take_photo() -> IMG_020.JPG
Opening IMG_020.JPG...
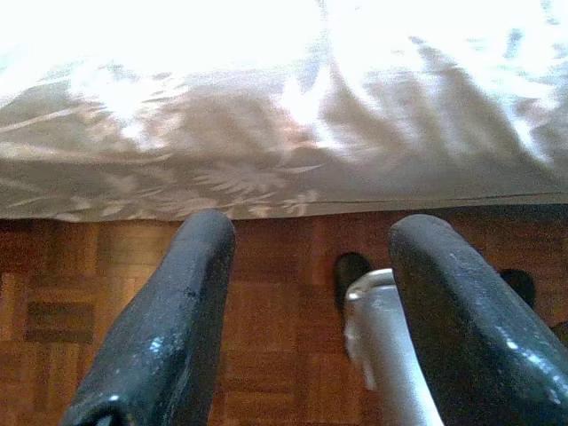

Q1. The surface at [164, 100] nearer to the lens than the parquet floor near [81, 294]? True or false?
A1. true

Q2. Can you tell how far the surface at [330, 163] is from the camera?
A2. Somewhere near 29.7 centimetres.

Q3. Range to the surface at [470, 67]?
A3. 25.7 centimetres.

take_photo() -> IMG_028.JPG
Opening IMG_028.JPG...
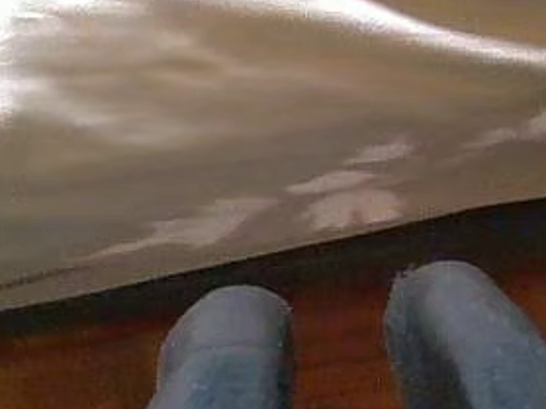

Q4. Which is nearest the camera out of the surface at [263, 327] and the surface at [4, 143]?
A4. That's the surface at [263, 327].

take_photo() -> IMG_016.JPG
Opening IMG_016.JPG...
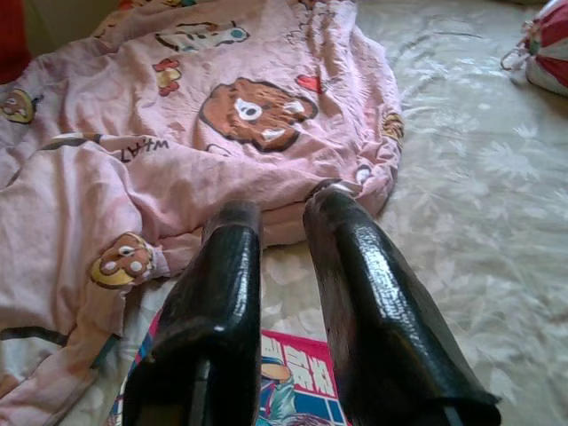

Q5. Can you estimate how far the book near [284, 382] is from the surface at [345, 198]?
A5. About 28.8 centimetres.

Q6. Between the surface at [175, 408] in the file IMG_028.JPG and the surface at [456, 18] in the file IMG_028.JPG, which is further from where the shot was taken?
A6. The surface at [456, 18] in the file IMG_028.JPG lies farther out.

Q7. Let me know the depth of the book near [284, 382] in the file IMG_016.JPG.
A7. 32.5 centimetres.

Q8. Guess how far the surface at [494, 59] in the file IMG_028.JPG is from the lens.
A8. It's roughly 25.4 centimetres from the lens.

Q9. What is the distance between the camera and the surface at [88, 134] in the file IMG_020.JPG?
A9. That's 29.6 centimetres.

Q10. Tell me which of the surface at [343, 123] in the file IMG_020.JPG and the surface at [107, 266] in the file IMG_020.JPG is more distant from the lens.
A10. The surface at [107, 266] in the file IMG_020.JPG is further.

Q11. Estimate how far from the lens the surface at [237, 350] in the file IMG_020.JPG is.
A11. That's 69.9 centimetres.

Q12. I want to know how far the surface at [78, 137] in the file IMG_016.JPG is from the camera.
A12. The surface at [78, 137] in the file IMG_016.JPG sits about 44.9 centimetres away.

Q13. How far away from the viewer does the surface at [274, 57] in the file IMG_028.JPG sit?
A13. Close to 25.1 centimetres.

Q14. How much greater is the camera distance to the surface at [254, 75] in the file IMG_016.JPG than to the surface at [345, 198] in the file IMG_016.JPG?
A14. The surface at [254, 75] in the file IMG_016.JPG is 62.7 centimetres farther back.

